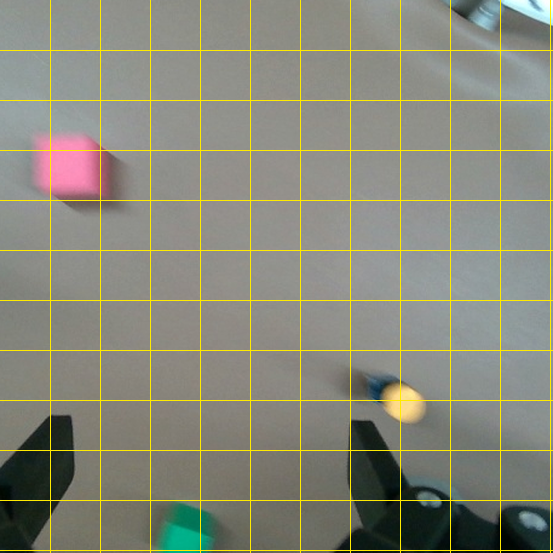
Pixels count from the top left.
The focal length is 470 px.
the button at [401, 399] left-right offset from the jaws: right: 7.4in
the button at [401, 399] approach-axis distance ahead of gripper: 13.7in
